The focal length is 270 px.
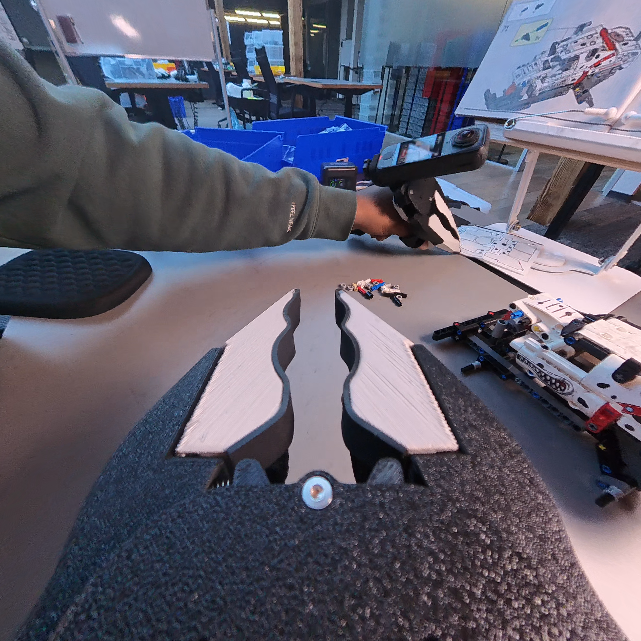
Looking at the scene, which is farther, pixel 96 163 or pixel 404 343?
pixel 96 163

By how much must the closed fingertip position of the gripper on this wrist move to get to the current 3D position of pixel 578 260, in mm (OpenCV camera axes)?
(384, -75, 247)

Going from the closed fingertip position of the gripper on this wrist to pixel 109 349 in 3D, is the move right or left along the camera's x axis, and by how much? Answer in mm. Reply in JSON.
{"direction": "left", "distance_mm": 213}

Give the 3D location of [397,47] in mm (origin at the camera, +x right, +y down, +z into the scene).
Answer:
(1241, -4419, 4355)

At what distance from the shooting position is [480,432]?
67mm

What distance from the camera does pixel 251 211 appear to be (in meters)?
0.311

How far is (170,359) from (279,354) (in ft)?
0.703

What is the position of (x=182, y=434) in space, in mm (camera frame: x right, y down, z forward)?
(-34, 28, 66)

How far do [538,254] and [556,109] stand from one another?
178mm

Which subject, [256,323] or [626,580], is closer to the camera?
[256,323]

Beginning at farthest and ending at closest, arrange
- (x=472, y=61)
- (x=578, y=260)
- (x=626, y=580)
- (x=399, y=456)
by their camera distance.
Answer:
(x=472, y=61)
(x=578, y=260)
(x=626, y=580)
(x=399, y=456)

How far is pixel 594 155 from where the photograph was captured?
29.3 cm

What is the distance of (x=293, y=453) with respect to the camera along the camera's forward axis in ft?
0.662

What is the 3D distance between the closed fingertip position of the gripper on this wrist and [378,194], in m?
0.275

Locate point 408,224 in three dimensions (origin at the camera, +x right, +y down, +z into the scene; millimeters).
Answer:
(123, -135, 377)

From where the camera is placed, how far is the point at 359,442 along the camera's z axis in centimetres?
7.3

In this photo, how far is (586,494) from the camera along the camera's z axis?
185 millimetres

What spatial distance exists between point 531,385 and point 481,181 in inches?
139.14

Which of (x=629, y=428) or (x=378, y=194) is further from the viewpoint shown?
(x=378, y=194)

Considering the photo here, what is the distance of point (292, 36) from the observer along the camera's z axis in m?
4.309

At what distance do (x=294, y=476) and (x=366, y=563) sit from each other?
0.166 meters

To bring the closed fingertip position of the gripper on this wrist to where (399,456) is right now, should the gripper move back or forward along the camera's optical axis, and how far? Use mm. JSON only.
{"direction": "back", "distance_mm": 89}

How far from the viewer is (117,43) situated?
5.508 feet

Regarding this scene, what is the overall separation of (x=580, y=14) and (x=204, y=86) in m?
2.835

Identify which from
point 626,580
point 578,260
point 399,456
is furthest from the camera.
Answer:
point 578,260

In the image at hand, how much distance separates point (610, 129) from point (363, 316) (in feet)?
1.273

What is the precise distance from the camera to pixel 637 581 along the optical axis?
15.4 cm
